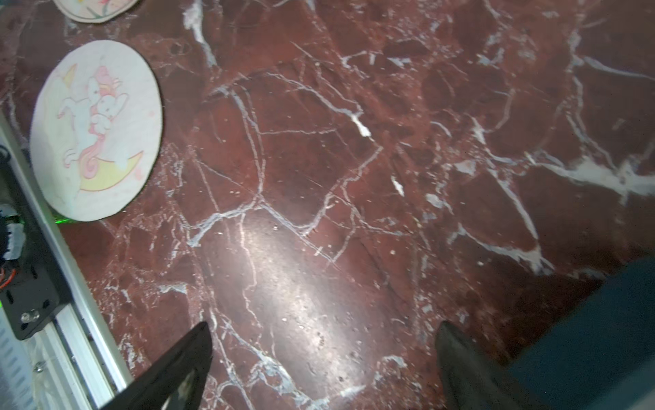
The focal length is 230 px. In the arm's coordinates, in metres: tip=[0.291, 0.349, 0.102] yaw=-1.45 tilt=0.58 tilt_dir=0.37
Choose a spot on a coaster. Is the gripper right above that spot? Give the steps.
Coaster: at (96, 120)
Spot straight below the gripper: (341, 281)
Offset right in the image ≈ -0.260 m
Offset up in the image ≈ 0.143 m
Image right, in the arm's axes = (cos(yaw), sin(yaw)) = (cos(-1.45), sin(-1.45)) = (0.121, -0.993)
Image up, in the arm's axes = (-sin(yaw), cos(yaw)) = (0.993, 0.121)
Move = offset right × image right + offset up × image up = -0.260 × (0.121, -0.993) + 0.143 × (0.993, 0.121) = (0.111, 0.275) m
Goal = tip + move = (0.291, 0.349) + (0.111, 0.275) = (0.402, 0.624) m
Length of the move = √(0.111² + 0.275²) = 0.297 m
Lined up (within 0.02 m)? 0.297 ≥ 0.02, so no
